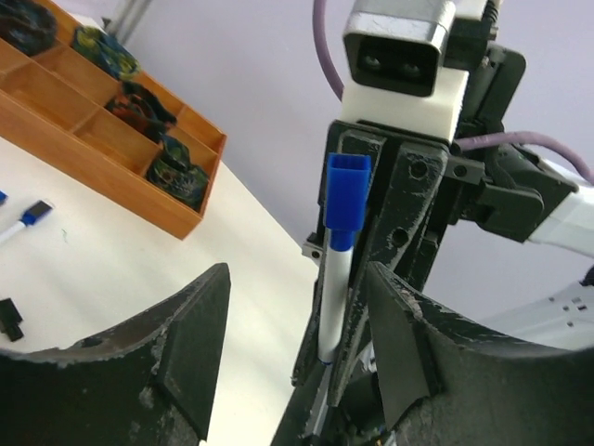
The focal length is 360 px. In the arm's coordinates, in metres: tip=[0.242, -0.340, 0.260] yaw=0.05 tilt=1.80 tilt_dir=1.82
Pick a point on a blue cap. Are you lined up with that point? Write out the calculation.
Blue cap: at (349, 171)
Spot straight below the gripper: (297, 269)
Offset right in the picture ≈ -0.016 m (measured in the arm's xy plane; from this camera angle, the point appears right of the landing spot)
Offset up in the picture ≈ -0.002 m
Picture right, in the arm's axes = (cos(yaw), sin(yaw)) = (cos(0.05), sin(0.05)) = (0.999, 0.050)
Picture up, in the arm's axes = (-sin(yaw), cos(yaw)) = (-0.050, 0.999)
Move = offset right × picture right + offset up × picture up = -0.016 × (0.999, 0.050) + (-0.002) × (-0.050, 0.999) = (-0.016, -0.003) m
New position = tip + move = (0.242, -0.340) + (-0.016, -0.003) = (0.226, -0.343) m
Distance to move = √((-0.016)² + (-0.003)²) = 0.016 m
Lined up (within 0.02 m)? 0.016 < 0.02, so yes
